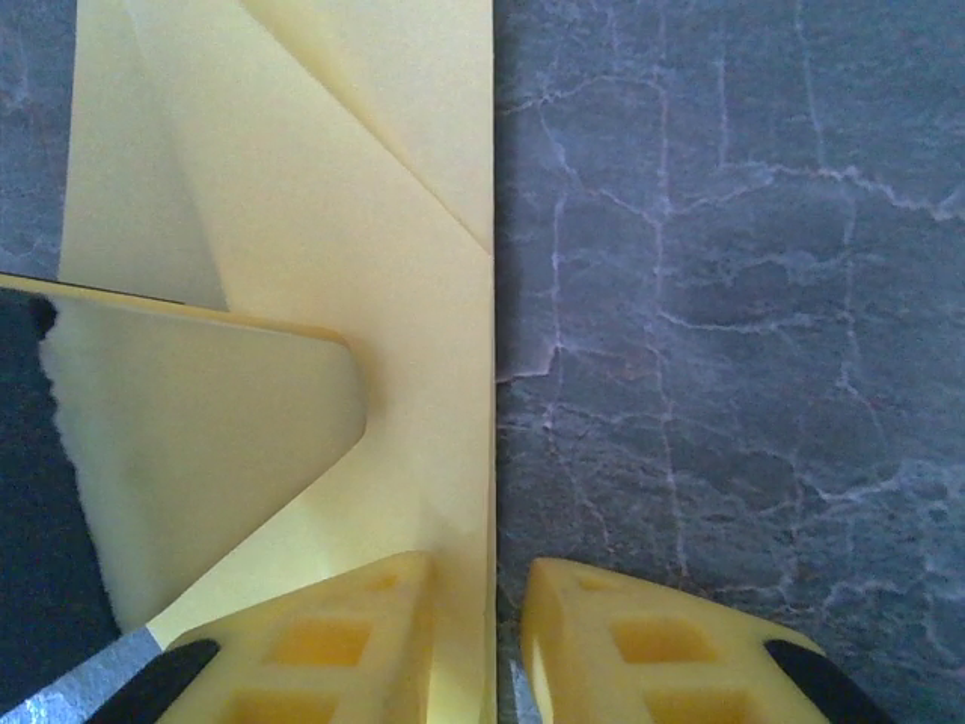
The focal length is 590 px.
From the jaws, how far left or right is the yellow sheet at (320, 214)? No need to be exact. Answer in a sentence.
With respect to the gripper tips, the lateral displacement of the yellow sheet at (320, 214) is 0.03m left.
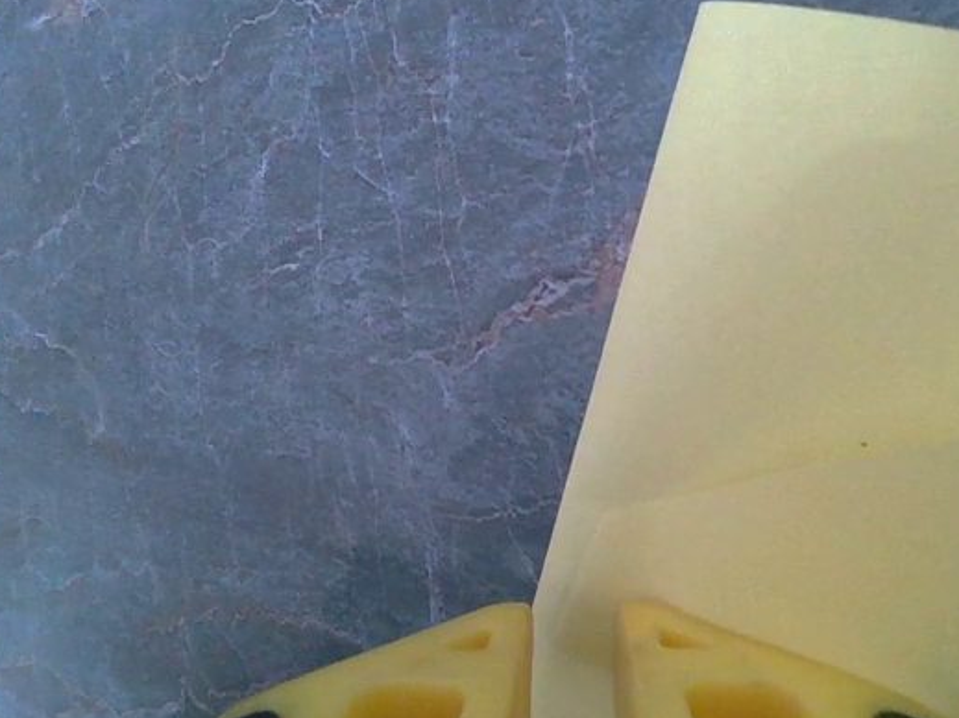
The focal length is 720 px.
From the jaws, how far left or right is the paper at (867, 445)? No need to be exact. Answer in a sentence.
With respect to the gripper tips, the lateral displacement of the paper at (867, 445) is 0.03m right.
